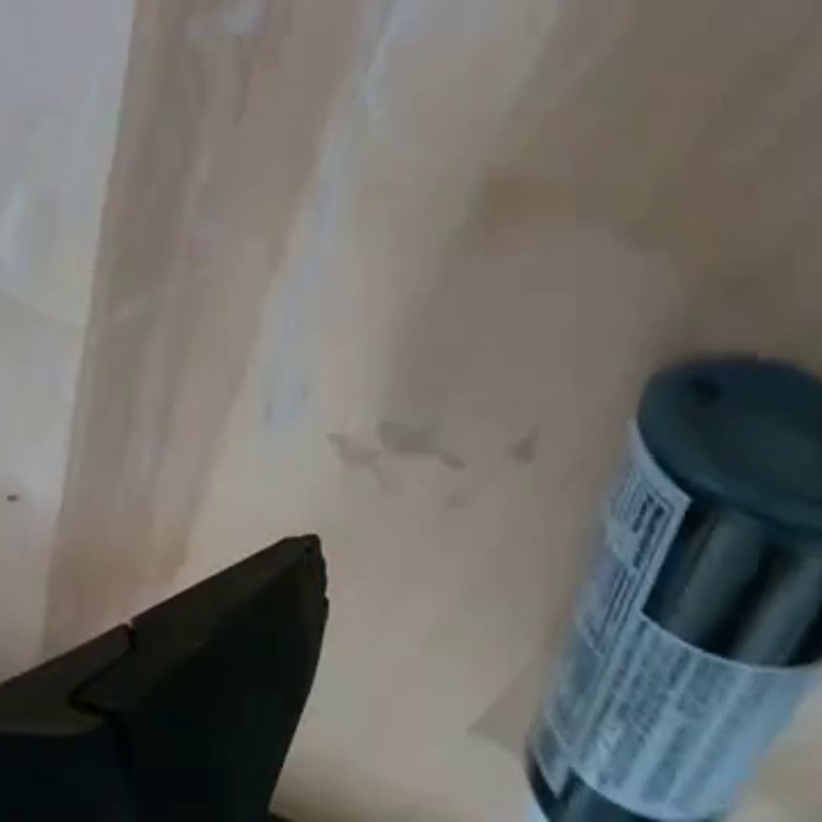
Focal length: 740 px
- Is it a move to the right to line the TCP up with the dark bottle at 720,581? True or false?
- true
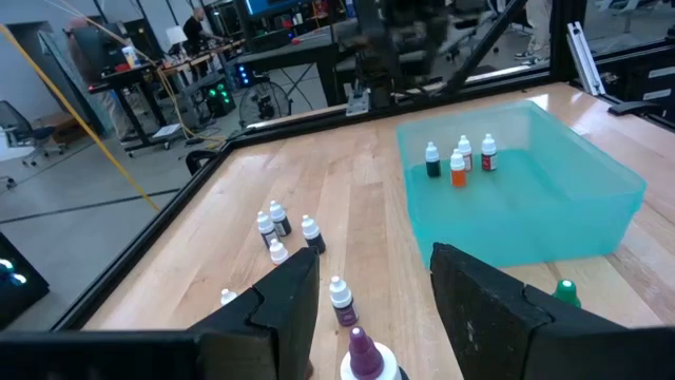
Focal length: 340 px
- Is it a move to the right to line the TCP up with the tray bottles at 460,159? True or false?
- true
